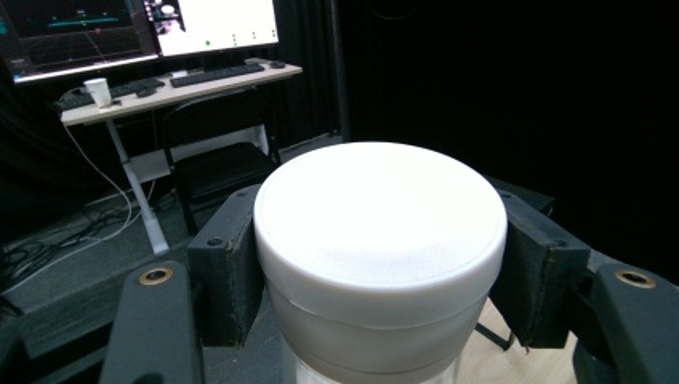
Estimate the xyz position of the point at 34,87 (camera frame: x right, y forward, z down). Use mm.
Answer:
(-1428, 1618, -493)

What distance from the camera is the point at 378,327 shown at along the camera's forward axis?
0.181 feet

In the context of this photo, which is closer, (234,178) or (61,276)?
(234,178)

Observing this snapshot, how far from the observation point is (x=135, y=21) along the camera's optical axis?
1618mm

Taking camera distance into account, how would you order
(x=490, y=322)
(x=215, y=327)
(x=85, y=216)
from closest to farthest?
(x=215, y=327) < (x=490, y=322) < (x=85, y=216)

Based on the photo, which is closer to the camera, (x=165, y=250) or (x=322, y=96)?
(x=165, y=250)

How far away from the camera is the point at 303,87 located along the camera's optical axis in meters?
2.519

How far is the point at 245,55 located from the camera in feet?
6.735

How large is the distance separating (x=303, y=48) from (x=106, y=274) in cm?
175.9

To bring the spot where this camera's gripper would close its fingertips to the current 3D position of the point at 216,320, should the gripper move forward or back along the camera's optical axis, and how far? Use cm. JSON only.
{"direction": "back", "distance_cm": 4.2}

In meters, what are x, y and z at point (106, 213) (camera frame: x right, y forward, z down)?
(-1.374, 2.039, 0.127)

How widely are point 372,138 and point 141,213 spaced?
1.348 metres

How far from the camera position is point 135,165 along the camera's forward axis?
1792mm

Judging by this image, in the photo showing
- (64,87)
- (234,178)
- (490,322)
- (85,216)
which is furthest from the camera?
(85,216)

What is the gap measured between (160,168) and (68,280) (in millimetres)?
674

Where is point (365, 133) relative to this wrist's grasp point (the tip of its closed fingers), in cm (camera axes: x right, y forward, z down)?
(11.1, 145.5, -27.1)

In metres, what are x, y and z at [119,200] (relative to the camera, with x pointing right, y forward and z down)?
(-1.316, 2.069, 0.052)

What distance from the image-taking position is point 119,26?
1.579 meters

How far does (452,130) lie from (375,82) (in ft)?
1.232

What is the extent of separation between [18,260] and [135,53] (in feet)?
3.948

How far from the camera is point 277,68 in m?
1.741

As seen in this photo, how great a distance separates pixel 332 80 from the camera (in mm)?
2636

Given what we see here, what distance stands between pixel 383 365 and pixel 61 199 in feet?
7.743

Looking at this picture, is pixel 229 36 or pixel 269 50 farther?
pixel 269 50

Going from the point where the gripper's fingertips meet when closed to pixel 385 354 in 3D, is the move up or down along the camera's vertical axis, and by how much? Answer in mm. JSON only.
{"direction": "down", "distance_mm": 20}

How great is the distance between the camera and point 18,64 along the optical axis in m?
1.358

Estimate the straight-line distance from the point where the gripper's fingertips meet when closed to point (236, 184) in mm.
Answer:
1380
